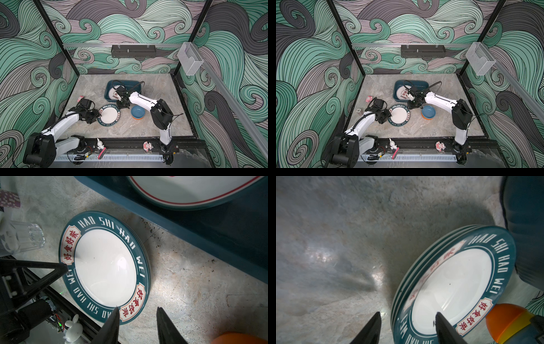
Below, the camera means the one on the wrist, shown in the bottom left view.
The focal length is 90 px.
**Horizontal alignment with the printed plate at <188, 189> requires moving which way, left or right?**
right

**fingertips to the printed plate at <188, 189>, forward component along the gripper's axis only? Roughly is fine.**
7 cm

